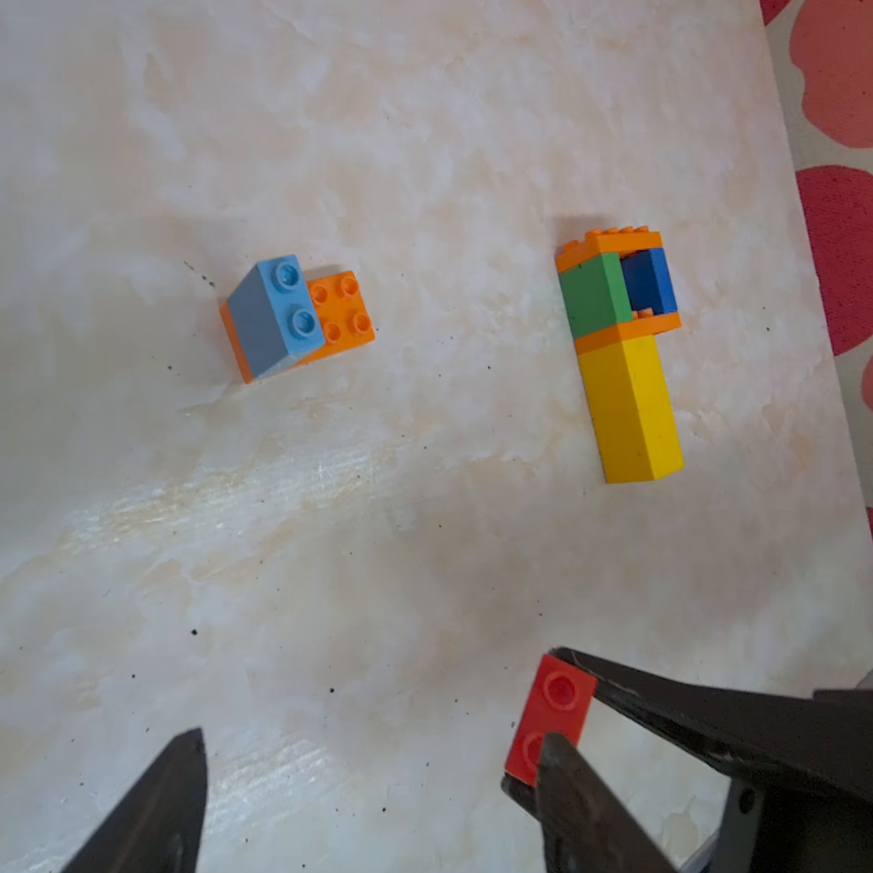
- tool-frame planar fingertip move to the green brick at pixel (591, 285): right by 5 inches; up by 1 inch
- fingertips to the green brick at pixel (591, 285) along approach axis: 11 inches
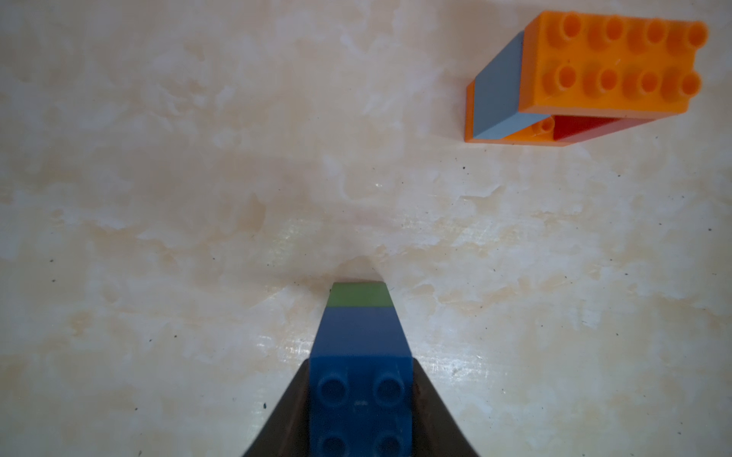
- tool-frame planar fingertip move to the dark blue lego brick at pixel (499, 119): right by 3 inches; up by 3 inches
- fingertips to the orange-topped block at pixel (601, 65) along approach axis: 2 inches
